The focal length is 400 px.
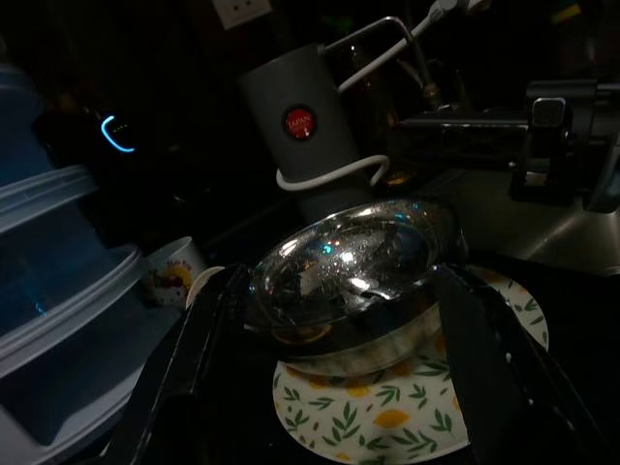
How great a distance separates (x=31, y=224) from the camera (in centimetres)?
34.1

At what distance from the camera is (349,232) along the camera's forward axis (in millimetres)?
355

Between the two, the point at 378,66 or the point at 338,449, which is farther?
the point at 378,66

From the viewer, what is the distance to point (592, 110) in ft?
0.55

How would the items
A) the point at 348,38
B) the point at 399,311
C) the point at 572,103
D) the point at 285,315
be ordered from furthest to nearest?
1. the point at 348,38
2. the point at 285,315
3. the point at 399,311
4. the point at 572,103

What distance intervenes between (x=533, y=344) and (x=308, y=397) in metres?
0.23

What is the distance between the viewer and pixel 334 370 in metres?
0.25

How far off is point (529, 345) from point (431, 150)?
15.0 cm

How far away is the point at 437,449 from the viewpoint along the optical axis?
0.674ft

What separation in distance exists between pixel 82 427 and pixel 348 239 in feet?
0.96

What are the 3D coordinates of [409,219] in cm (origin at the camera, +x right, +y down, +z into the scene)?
(7.9, -0.8, 32.1)

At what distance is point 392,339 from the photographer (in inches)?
9.09

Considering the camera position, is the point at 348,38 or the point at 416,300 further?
the point at 348,38

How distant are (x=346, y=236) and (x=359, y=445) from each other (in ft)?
0.57

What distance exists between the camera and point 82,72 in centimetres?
53.2

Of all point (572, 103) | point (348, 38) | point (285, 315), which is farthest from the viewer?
point (348, 38)

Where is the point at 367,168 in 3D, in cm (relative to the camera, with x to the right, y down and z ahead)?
(8.0, -8.8, 56.9)

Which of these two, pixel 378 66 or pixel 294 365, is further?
pixel 378 66

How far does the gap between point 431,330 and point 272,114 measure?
371 millimetres

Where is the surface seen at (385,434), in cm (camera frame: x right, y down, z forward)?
(4.3, 11.9, 22.8)

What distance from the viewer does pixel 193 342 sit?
0.07 metres

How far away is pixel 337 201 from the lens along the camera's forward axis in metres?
0.56

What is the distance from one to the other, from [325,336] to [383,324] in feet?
0.12
